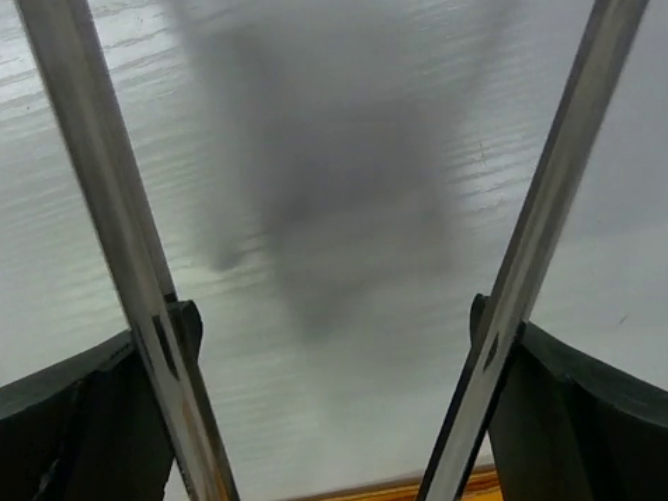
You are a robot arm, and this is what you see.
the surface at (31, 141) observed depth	14.6 cm
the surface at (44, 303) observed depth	16.9 cm
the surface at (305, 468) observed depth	20.3 cm
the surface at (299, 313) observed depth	17.2 cm
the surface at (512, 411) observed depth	10.8 cm
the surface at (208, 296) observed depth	16.9 cm
